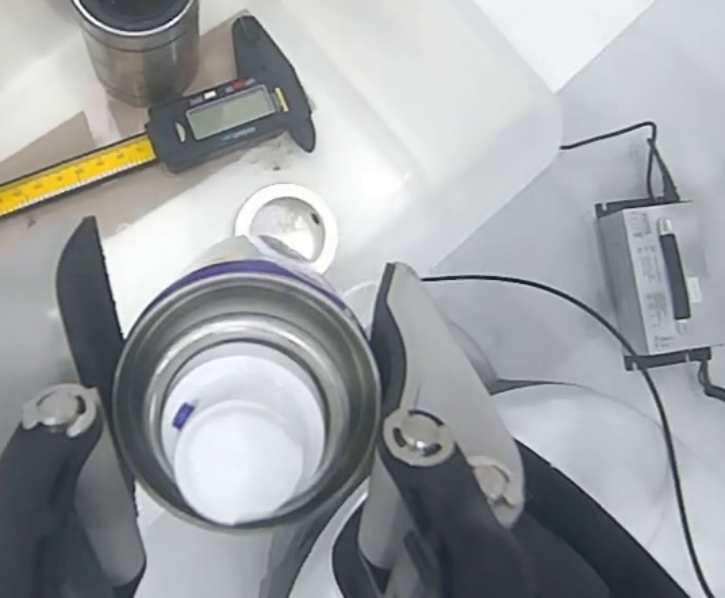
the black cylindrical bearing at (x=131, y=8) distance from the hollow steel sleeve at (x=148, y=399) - 21 centimeters.
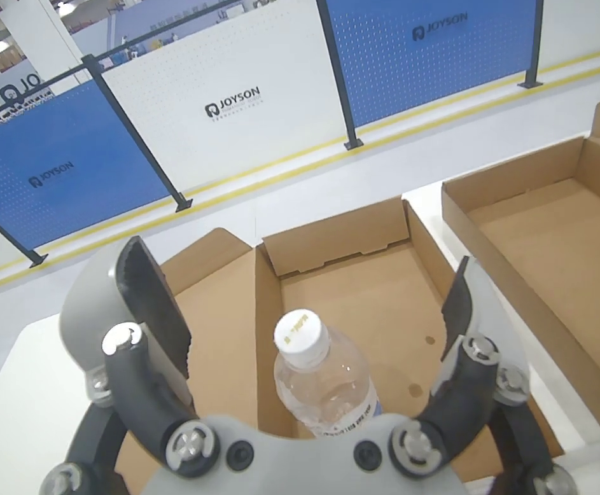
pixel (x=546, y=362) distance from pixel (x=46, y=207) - 316 centimeters.
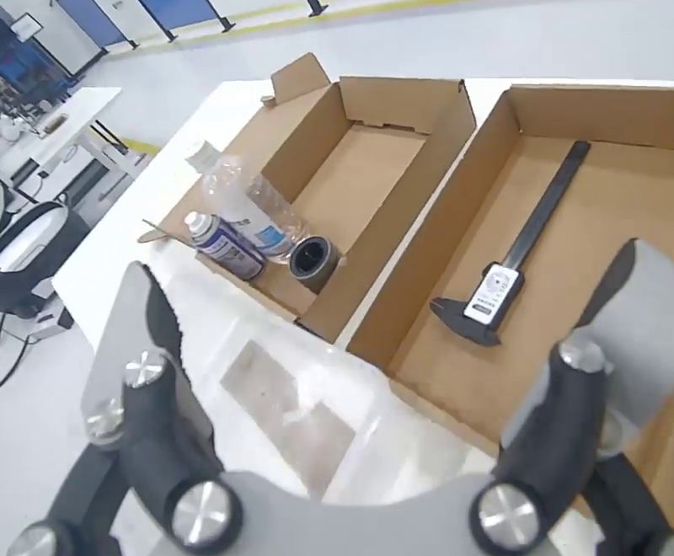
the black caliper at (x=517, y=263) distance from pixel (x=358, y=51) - 251 centimeters.
